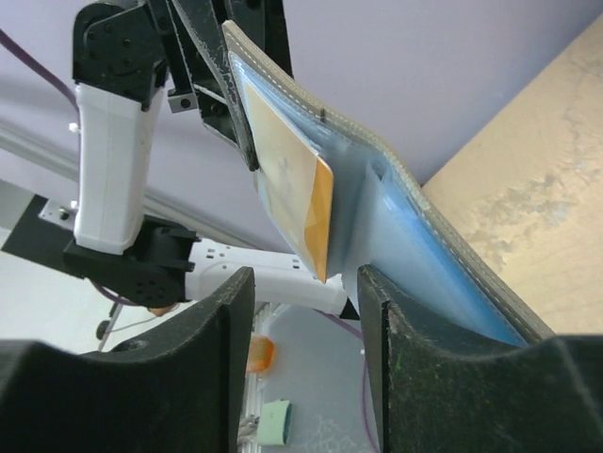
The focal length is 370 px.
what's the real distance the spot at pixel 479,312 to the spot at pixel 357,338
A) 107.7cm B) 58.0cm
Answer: B) 58.0cm
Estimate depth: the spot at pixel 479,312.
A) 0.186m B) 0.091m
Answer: B) 0.091m
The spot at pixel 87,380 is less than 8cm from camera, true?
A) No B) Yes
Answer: B) Yes
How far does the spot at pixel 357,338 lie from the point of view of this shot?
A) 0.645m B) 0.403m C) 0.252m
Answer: A) 0.645m
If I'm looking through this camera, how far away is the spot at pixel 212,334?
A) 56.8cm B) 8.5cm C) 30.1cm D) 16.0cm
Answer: B) 8.5cm
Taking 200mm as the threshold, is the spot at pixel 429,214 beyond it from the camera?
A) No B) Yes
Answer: A) No
